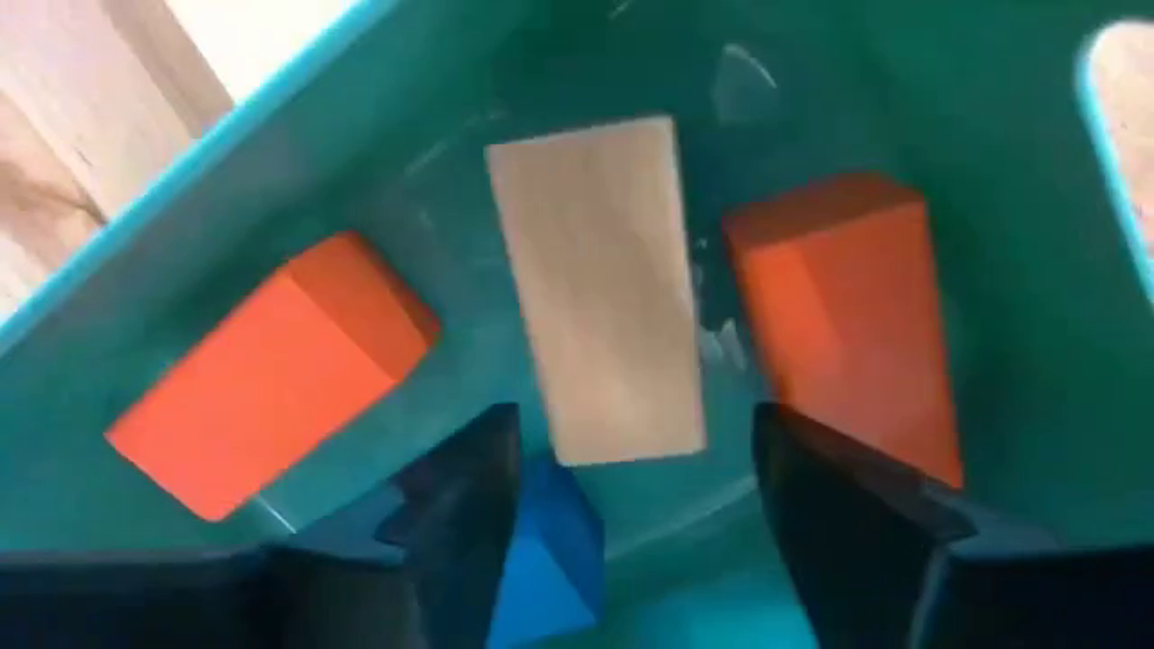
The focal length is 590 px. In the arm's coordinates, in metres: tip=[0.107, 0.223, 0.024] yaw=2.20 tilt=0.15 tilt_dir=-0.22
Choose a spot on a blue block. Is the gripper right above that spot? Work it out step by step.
Blue block: at (550, 595)
Going straight down, the gripper lands at: (646, 426)
Offset right in the picture ≈ -0.020 m
Offset up in the picture ≈ -0.050 m
Picture right, in the arm's axes = (cos(yaw), sin(yaw)) = (cos(2.20), sin(2.20)) = (-0.589, 0.808)
Picture up, in the arm's axes = (-sin(yaw), cos(yaw)) = (-0.808, -0.589)
Move = offset right × picture right + offset up × picture up = -0.020 × (-0.589, 0.808) + (-0.050) × (-0.808, -0.589) = (0.052, 0.013) m
New position = tip + move = (0.107, 0.223) + (0.052, 0.013) = (0.159, 0.236) m
Distance to move = √(0.052² + 0.013²) = 0.054 m
Lined up (within 0.02 m)? 0.054 ≥ 0.02, so no
